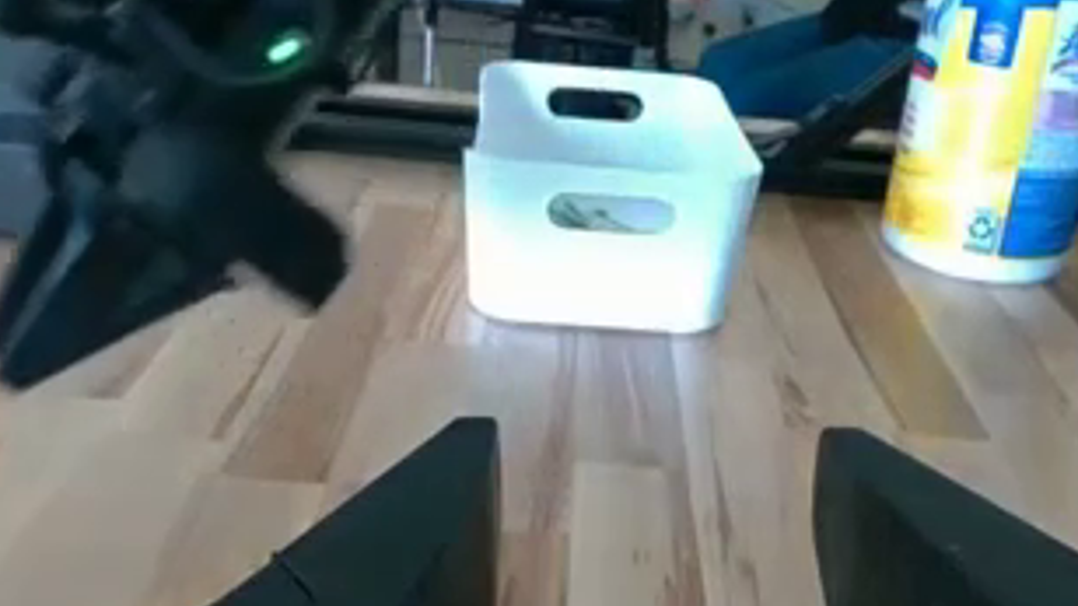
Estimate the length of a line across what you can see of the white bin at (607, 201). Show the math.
Actual size ≈ 12.9 cm
Edges: (467, 187), (750, 211)
Apparent size = √((750 − 467)² + (211 − 187)²) = 284 px
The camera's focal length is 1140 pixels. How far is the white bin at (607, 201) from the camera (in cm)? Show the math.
Distance = focal length × actual size / apparent size = 1140 × 12.9 / 284 = 51.8 cm
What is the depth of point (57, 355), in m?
0.358
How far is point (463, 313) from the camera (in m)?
0.550
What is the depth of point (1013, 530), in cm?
8.3
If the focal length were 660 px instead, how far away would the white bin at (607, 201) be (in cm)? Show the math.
Distance = focal length × actual size / apparent size = 660 × 12.9 / 284 = 30.0 cm
